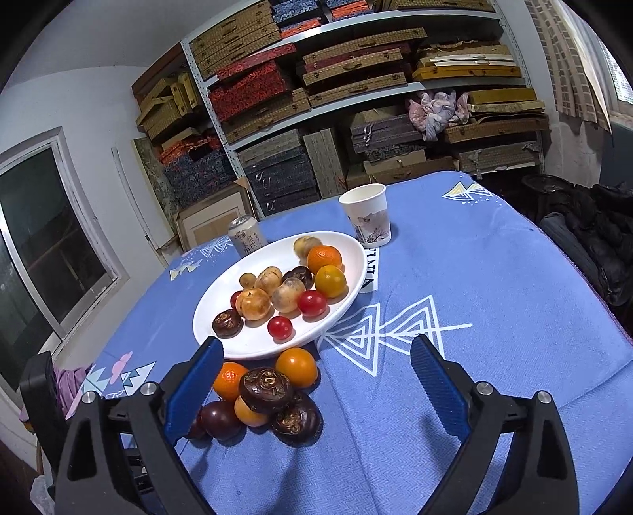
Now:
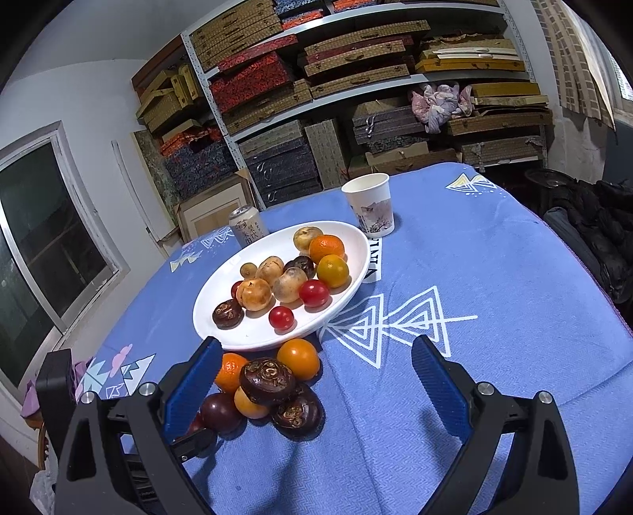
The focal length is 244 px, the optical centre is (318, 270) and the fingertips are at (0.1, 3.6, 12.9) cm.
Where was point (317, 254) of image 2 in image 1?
[315, 264]
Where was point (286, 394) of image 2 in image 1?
[284, 402]
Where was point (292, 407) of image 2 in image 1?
[291, 414]
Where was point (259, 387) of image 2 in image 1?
[258, 396]
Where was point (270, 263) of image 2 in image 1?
[268, 273]
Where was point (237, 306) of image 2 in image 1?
[236, 315]
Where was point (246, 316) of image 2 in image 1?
[245, 326]
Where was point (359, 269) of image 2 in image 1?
[356, 279]
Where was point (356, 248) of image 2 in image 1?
[353, 258]
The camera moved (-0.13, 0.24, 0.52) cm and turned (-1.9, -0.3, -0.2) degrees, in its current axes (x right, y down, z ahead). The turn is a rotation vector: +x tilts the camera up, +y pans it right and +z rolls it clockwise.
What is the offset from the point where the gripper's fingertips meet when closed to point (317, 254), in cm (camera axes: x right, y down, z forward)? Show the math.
Match in image 1: (315, 264)
Lens distortion: small
Without the rotation = (315, 264) rotated by (1.9, 0.3, 0.2) degrees = (316, 256)
Parallax in y = 256 - 254 = 2 px, too small to triangulate
Estimated depth ≈ 30.9 cm
Right of the camera = (x - centre x) · depth / focal length = (317 - 318) · 30.9 / 244 = -0.1 cm
Down from the camera = (y - centre y) · depth / focal length = (254 - 270) · 30.9 / 244 = -2.0 cm
Offset = (right, down, depth) - fingertips = (-0.1, -2.0, 30.9) - (0.1, 3.6, 12.9) = (-0.2, -5.6, 18.0) cm
Is that point where the fingertips would close? no
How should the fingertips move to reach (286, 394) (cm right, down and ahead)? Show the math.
Match in image 1: (284, 402)
Lens distortion: too large to triangulate
Estimated depth ≈ 16.3 cm
Right of the camera ≈ -2.4 cm
Down from the camera ≈ 9.2 cm
Offset = (right, down, depth) - fingertips = (-2.4, 9.2, 16.3) - (0.1, 3.6, 12.9) = (-2.5, 5.6, 3.4) cm
Is that point where the fingertips would close? no
